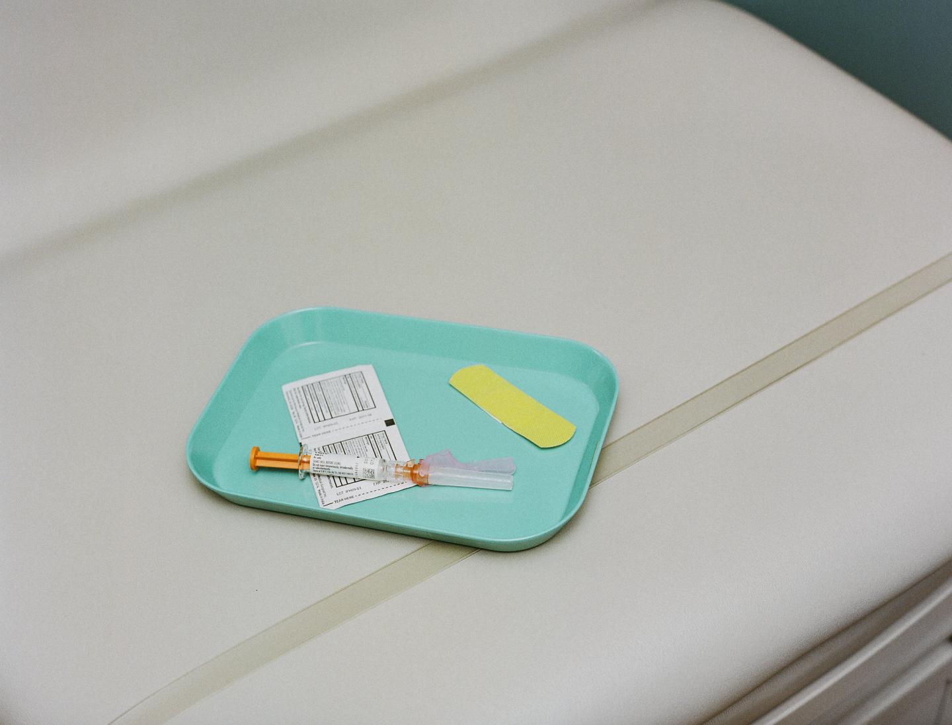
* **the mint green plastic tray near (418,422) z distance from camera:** 68.9 centimeters
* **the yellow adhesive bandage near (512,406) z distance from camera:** 69.1 centimeters
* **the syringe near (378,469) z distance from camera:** 65.4 centimeters
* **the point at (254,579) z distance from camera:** 61.8 centimeters
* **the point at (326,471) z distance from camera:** 65.5 centimeters
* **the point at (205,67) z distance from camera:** 82.9 centimeters
